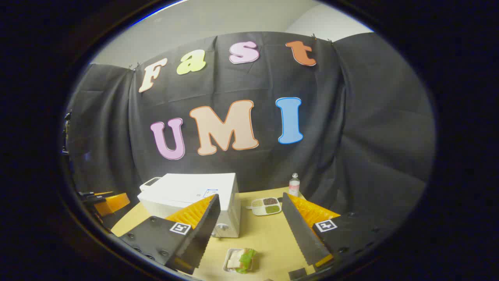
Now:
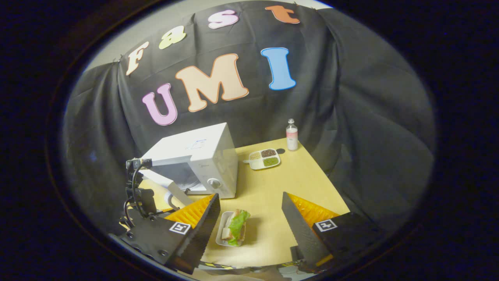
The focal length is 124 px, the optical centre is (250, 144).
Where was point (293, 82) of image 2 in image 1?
[300, 136]
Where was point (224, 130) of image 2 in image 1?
[234, 182]
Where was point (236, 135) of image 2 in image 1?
[241, 183]
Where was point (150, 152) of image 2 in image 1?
[155, 187]
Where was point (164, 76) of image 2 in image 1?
[177, 109]
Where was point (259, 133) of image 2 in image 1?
[262, 182]
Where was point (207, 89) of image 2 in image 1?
[219, 135]
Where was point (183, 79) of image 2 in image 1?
[196, 118]
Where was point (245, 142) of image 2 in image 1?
[248, 189]
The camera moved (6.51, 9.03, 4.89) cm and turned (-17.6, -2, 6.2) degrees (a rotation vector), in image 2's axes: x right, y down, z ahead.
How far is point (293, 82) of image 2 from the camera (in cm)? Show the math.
In image 1: (300, 136)
Lens distortion: too large to triangulate
Depth ≈ 56.7 cm
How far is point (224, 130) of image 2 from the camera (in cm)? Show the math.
In image 1: (234, 182)
Lens distortion: too large to triangulate
Depth ≈ 49.9 cm
